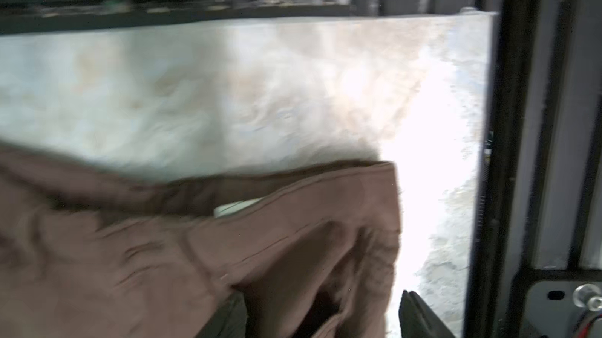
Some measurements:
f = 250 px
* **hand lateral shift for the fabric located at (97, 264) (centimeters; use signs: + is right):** -13.6
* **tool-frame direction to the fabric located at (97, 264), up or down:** down
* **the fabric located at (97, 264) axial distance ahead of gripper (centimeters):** 5.2
